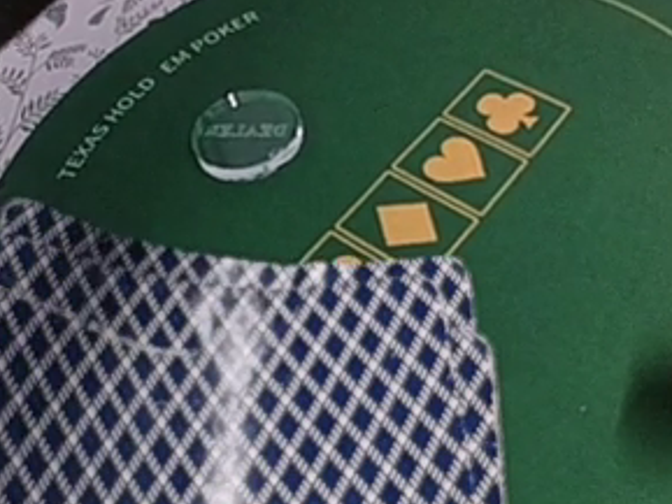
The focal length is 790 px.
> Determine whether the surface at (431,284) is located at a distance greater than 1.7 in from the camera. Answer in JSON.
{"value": true}
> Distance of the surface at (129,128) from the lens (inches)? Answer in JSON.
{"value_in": 17.6}
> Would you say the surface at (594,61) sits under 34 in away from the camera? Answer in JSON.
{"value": true}
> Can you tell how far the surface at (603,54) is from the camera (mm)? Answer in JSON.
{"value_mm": 427}
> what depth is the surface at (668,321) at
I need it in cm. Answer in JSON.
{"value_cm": 32.8}
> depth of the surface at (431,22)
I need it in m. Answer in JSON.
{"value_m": 0.463}
